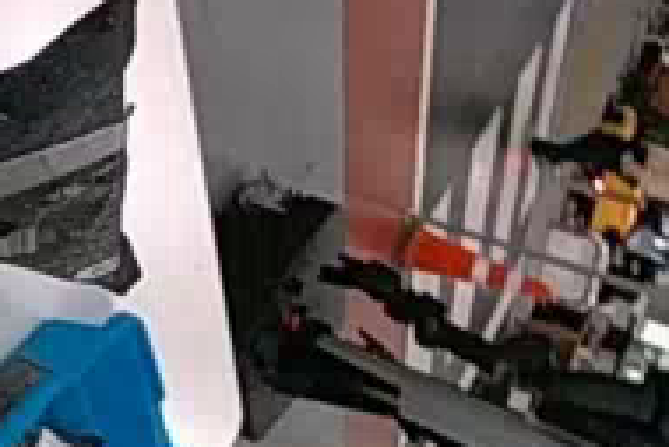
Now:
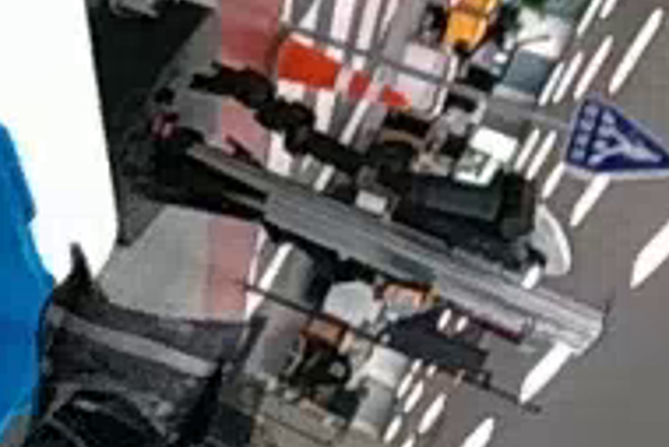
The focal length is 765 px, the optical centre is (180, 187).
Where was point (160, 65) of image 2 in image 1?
[288, 258]
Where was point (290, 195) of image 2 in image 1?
[427, 390]
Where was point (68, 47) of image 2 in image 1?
[196, 250]
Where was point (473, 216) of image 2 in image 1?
[626, 415]
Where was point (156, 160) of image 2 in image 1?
[285, 351]
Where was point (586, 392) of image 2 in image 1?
out of view
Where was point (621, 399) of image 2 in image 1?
out of view
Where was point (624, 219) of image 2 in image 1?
out of view
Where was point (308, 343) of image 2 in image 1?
out of view
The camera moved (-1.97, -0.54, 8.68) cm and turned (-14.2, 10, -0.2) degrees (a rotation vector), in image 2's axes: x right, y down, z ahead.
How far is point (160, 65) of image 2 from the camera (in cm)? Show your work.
Match in image 1: (288, 258)
Lens distortion: small
Corrected for the turn = (288, 258) rotated by (14.2, -10, 0.2) degrees = (153, 67)
Shift in x = 153 - 160 = -7 px, too small to triangulate
Depth by eye ≈ 197.7 cm
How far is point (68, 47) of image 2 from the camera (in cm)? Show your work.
Match in image 1: (196, 250)
Lens distortion: small
Corrected for the turn = (196, 250) rotated by (14.2, -10, 0.2) degrees = (60, 58)
Shift in y = 58 - 47 = 11 px
Pixels from centre = 58 - 187 = -129 px
Depth = (focal length × move down - pixels from centre × move ahead) / shift = (765 × (-0.54) - (-129) × 8.68) / 11 = (-413.1 - (-1119.72)) / 11 = 706.62 / 11 = 64.2 cm
